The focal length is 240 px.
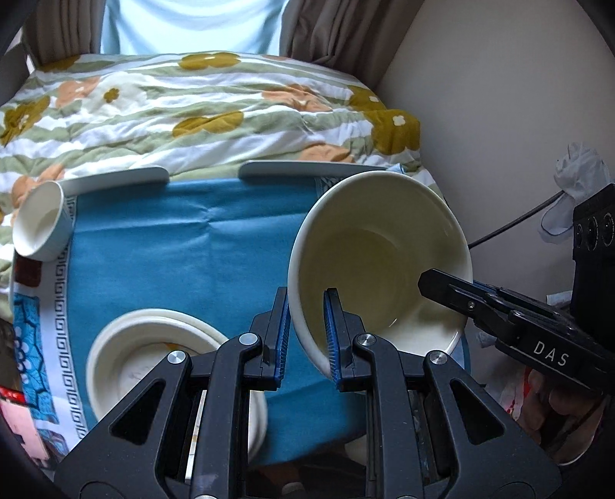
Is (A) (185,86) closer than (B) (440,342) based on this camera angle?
No

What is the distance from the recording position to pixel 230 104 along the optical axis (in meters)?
0.652

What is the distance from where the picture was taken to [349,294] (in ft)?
0.479

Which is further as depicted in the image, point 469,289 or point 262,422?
point 262,422

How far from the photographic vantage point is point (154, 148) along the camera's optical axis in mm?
518

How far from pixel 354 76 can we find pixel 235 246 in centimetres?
134.7

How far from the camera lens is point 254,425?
0.550ft

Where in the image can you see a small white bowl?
(40, 222)

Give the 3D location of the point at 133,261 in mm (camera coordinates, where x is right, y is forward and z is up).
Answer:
(-214, 232, -32)

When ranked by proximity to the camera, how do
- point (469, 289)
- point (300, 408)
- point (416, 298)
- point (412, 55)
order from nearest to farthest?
point (469, 289)
point (416, 298)
point (300, 408)
point (412, 55)

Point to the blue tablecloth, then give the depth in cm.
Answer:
[184, 253], 26.3 cm

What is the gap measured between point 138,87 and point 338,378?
96.3cm

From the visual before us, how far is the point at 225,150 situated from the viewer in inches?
21.67

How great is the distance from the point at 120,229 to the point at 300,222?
0.255 metres

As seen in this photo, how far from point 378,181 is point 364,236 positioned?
0.129 feet

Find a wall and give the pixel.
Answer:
(499, 96)

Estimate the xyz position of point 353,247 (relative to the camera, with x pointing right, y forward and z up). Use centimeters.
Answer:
(2.8, 14.3, -0.7)

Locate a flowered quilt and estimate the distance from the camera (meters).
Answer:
(200, 107), 0.617 meters

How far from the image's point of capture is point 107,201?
24.2cm

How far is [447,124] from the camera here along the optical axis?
0.852 m

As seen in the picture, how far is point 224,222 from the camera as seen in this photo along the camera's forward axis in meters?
0.298
